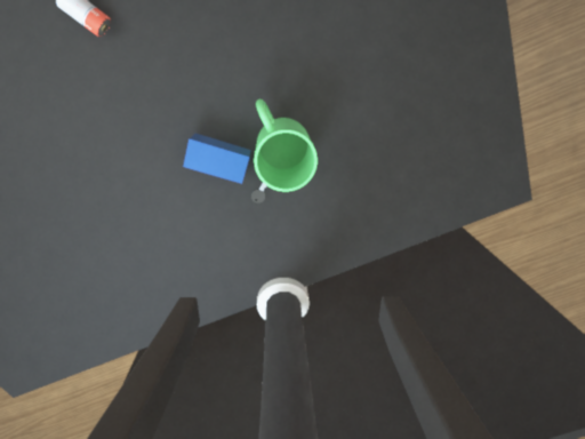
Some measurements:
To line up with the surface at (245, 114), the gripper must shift left.
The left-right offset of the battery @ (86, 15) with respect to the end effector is 23.5 cm left.
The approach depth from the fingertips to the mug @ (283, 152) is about 38.7 cm.
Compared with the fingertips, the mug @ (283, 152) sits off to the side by 0.8 cm left.
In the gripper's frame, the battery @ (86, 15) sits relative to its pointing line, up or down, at 14.1 cm up.
